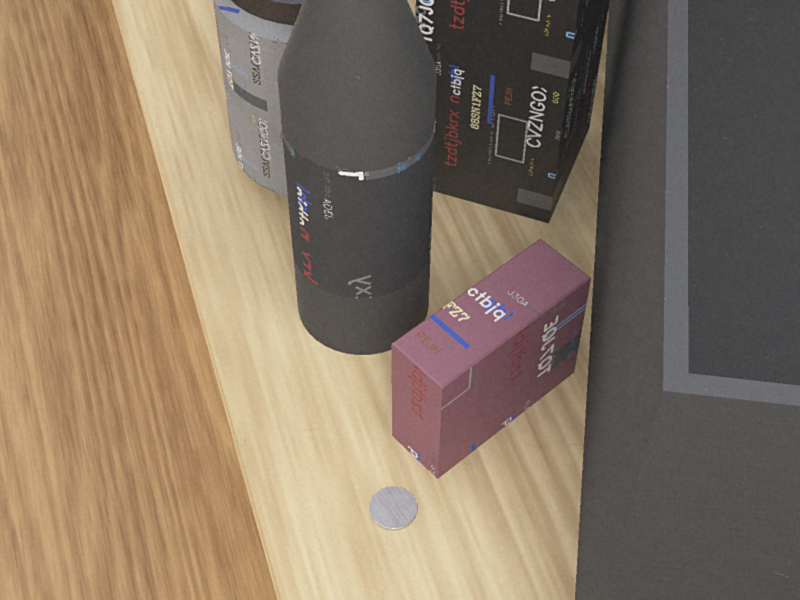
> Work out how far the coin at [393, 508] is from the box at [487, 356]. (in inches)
Around 3.1 inches
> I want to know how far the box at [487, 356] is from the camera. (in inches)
Around 20.0 inches
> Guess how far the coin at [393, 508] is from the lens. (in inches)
Around 21.1 inches
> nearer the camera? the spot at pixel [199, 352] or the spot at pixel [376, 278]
The spot at pixel [376, 278]
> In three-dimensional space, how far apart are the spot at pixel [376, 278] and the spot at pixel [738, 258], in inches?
Around 7.2 inches
